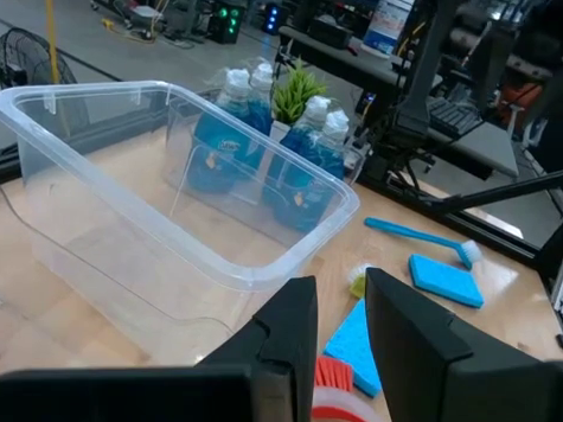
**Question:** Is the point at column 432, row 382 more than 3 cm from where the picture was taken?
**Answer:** Yes

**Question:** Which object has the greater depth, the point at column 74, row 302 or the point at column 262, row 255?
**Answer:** The point at column 262, row 255 lies farther out.

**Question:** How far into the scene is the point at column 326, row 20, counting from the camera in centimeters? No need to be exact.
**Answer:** 111 cm.

